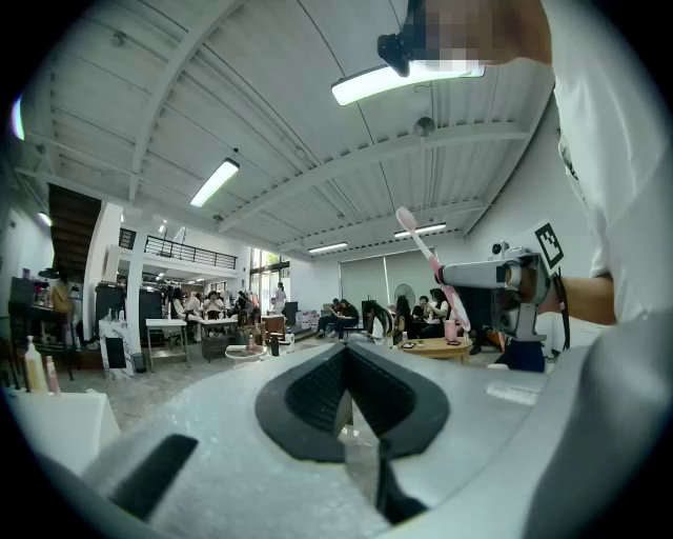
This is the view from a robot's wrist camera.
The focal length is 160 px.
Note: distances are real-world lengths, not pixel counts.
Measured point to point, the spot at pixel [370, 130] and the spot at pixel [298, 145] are 0.84 meters apart.
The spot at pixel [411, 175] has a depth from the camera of 2.10 meters.
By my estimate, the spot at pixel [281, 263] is 5.41 meters from the camera.
